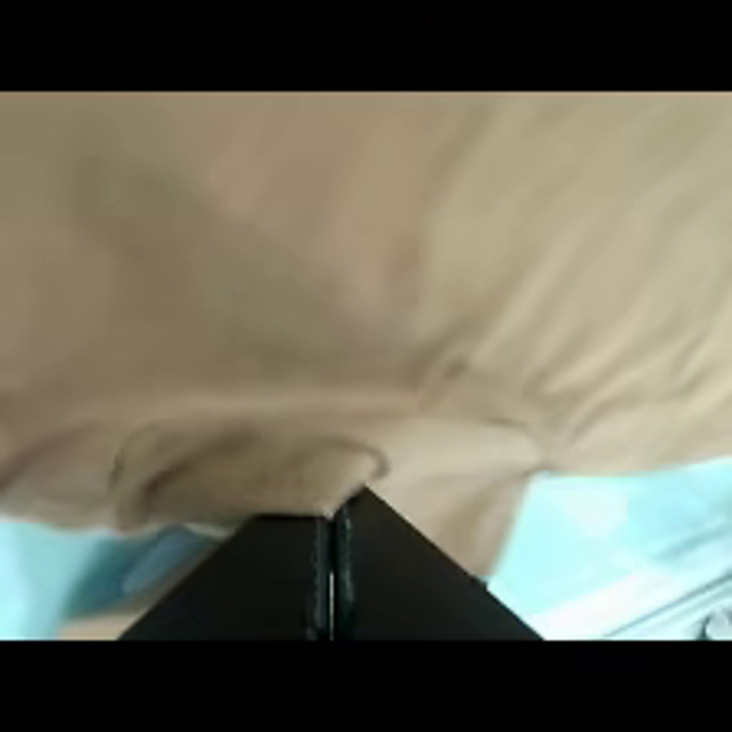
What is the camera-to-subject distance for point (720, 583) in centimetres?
59.0

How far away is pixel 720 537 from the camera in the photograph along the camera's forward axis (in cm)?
53.5

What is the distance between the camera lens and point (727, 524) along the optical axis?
52.7cm

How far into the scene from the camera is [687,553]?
516 mm
